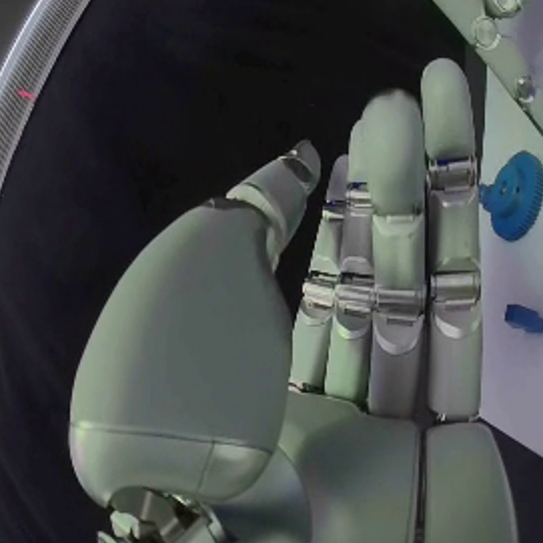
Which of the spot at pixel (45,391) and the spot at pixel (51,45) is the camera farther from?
The spot at pixel (51,45)

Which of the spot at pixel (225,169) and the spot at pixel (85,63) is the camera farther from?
The spot at pixel (85,63)

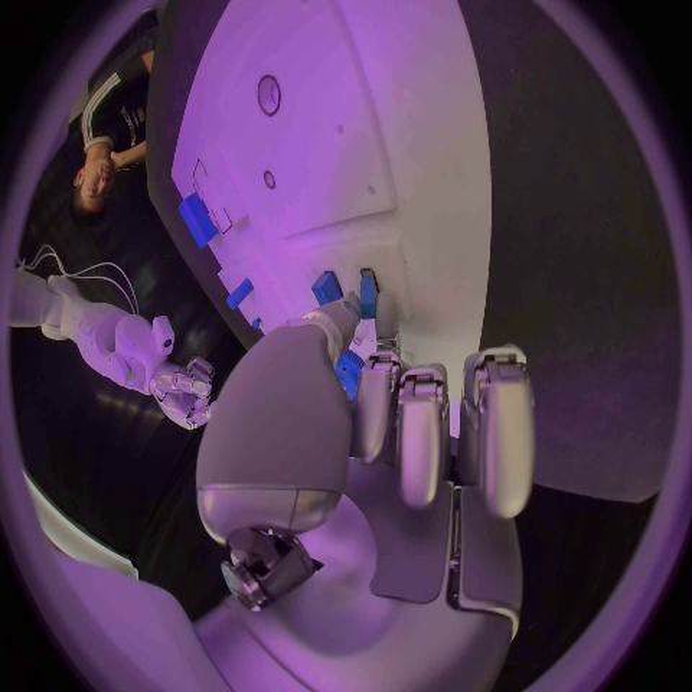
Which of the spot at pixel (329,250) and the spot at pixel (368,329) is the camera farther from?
The spot at pixel (368,329)

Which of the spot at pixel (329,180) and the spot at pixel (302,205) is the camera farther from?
The spot at pixel (302,205)

